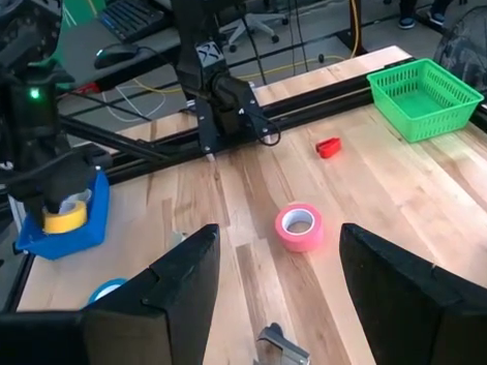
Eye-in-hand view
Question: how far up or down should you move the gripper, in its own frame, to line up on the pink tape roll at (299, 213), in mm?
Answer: 145 down

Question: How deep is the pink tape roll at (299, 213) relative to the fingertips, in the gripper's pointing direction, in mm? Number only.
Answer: 311

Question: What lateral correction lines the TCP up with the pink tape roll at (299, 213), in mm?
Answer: 51 to the right

